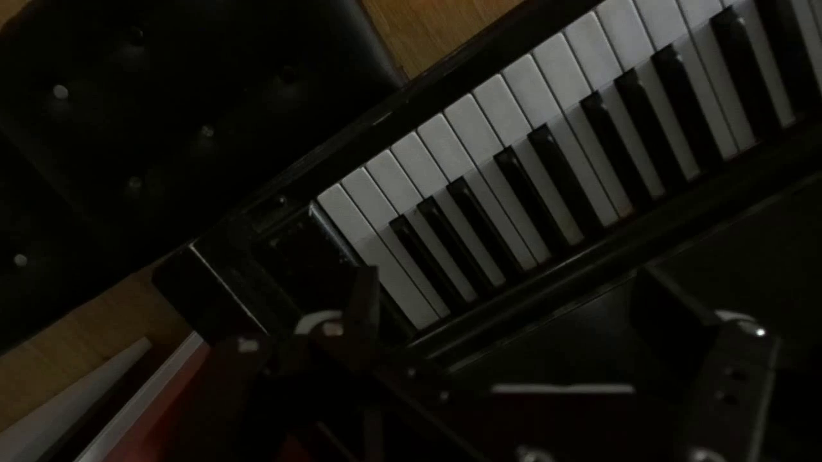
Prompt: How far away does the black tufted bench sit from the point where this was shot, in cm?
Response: 63.1

